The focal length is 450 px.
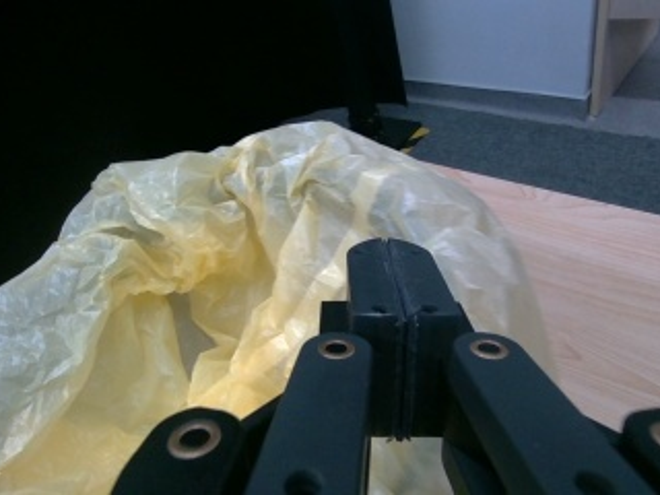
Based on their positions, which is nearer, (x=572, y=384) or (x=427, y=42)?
(x=572, y=384)

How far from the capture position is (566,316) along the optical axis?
1.285 ft

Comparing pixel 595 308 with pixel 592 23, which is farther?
pixel 592 23

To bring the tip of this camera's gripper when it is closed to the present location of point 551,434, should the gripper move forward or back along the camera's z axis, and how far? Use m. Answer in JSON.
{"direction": "back", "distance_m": 0.059}

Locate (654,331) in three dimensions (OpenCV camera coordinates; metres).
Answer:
(0.268, 0.069, 0.358)

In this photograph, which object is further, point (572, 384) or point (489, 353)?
point (572, 384)

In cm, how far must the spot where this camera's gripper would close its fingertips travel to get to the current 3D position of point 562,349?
33.0

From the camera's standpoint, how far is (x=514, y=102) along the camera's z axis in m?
1.64

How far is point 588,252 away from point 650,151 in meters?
1.14

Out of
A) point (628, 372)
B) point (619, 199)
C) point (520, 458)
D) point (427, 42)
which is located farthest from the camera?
point (427, 42)

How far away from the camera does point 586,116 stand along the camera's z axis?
58.05 inches

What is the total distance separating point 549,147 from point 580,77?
248 millimetres

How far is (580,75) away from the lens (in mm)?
1416

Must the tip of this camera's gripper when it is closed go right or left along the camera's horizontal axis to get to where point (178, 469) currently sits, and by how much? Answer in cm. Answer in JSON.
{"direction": "left", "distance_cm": 3.1}

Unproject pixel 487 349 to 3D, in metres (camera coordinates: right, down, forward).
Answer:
(0.026, 0.017, 0.072)

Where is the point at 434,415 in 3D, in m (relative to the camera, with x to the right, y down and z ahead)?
(0.019, 0.031, 0.082)

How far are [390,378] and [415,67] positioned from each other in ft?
6.47

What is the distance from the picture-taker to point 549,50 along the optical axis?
1.43 metres

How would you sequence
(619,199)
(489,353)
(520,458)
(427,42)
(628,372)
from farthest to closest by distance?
(427,42)
(619,199)
(628,372)
(489,353)
(520,458)

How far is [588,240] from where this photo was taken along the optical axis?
43.9 cm

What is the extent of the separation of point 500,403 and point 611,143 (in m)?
1.60

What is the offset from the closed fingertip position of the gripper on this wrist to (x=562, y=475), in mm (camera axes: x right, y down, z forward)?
(12, 18, -65)

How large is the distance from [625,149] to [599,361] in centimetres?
124.6

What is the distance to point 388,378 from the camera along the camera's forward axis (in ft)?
0.27

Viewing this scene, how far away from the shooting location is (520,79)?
1.57 metres

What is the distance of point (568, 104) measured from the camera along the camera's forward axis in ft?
4.91

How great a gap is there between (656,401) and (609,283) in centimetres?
11.3
